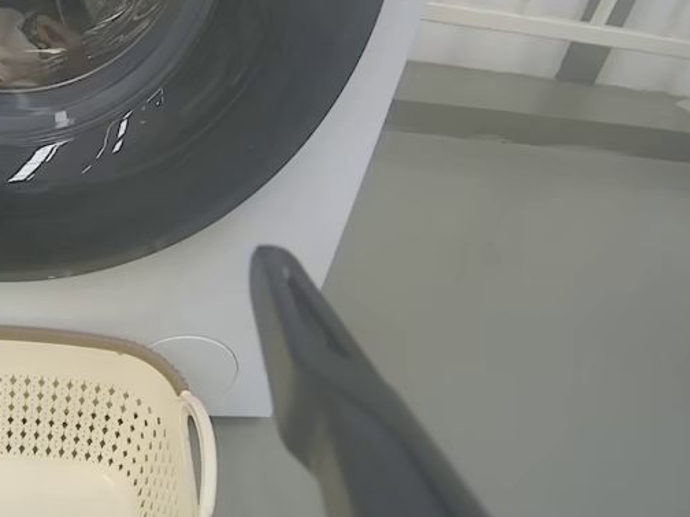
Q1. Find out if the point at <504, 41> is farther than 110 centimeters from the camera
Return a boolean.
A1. true

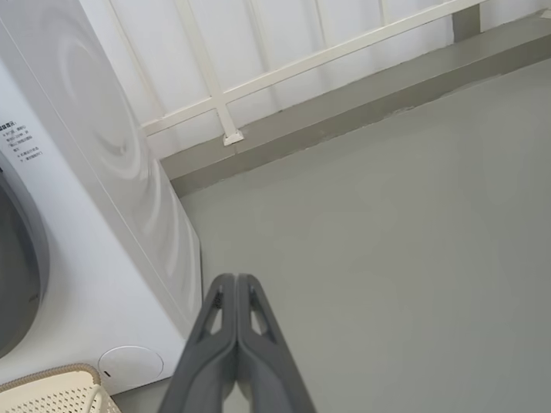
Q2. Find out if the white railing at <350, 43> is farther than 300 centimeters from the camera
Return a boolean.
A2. false

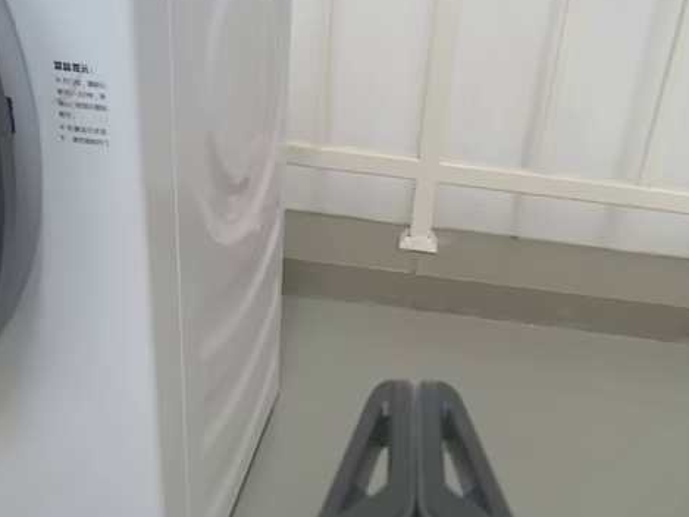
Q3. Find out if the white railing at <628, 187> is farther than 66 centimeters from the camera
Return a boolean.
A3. true

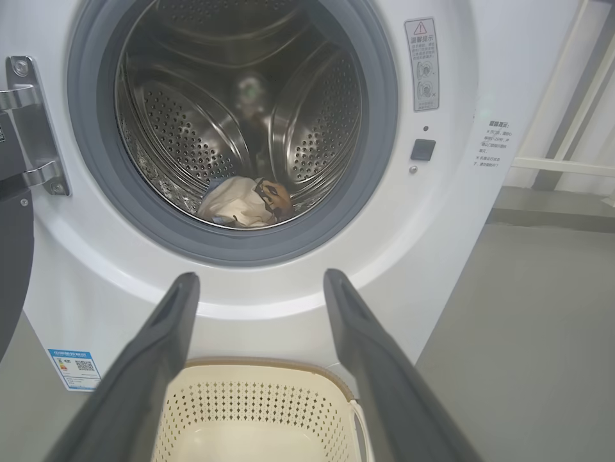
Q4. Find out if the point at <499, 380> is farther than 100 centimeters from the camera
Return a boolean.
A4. false

